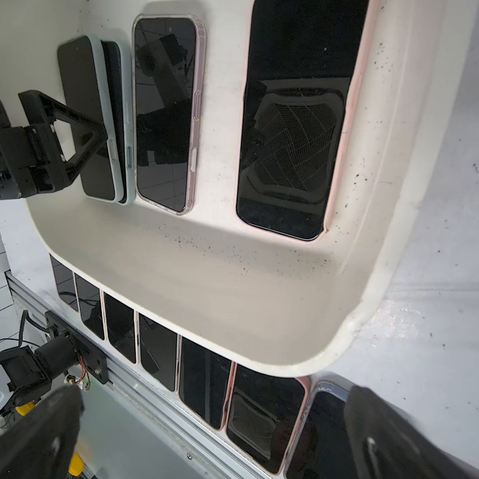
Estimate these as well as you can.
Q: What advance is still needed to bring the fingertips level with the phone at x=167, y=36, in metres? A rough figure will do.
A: 0.21
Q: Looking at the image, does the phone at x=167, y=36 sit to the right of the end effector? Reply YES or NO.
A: NO
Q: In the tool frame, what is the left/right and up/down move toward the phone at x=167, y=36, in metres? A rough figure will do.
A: left: 0.04, up: 0.13
